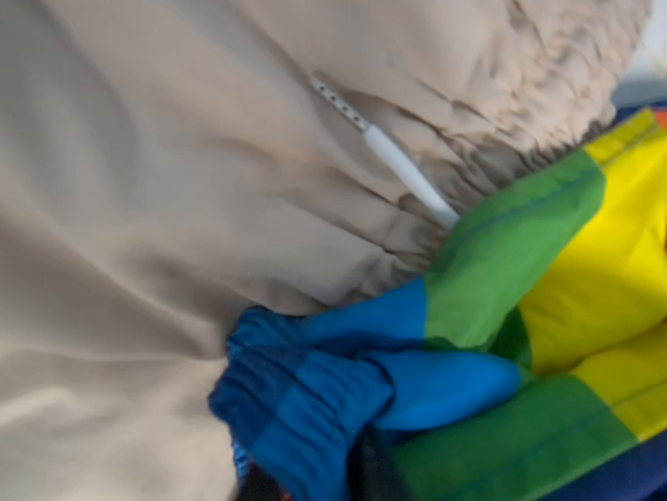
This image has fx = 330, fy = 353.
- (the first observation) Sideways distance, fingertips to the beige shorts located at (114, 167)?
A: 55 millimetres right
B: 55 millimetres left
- B
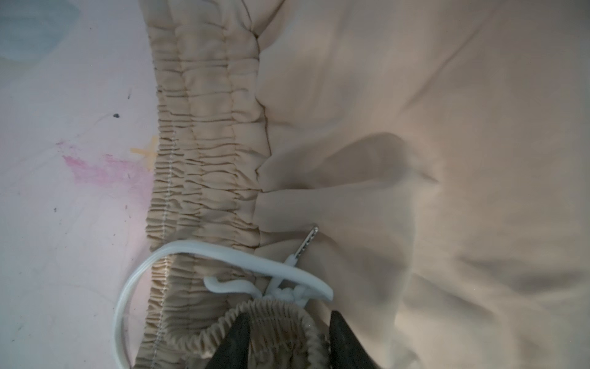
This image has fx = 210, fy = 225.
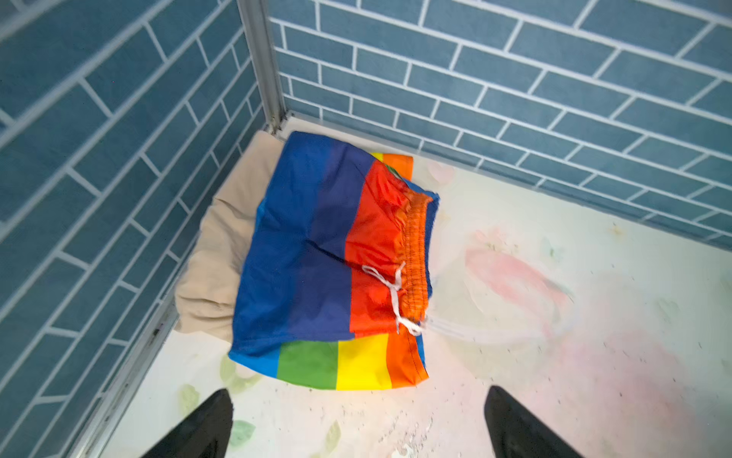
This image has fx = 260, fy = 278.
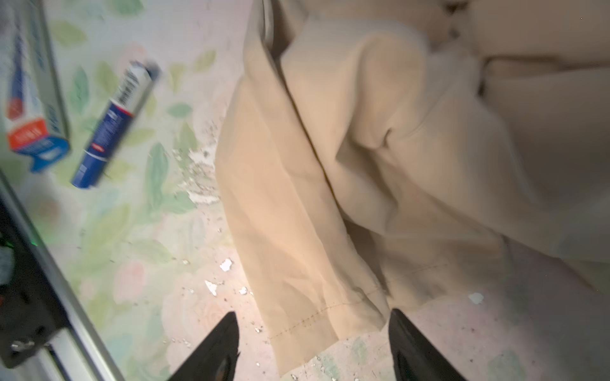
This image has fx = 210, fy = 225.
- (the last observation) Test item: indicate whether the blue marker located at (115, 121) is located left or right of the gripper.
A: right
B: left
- B
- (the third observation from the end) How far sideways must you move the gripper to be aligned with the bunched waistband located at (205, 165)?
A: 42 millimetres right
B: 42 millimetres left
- B
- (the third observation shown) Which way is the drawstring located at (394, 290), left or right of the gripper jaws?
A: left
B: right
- B
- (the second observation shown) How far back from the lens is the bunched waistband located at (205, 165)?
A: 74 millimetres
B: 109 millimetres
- B
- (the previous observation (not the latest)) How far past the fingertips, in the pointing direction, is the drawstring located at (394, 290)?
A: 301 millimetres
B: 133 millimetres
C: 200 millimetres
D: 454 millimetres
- C
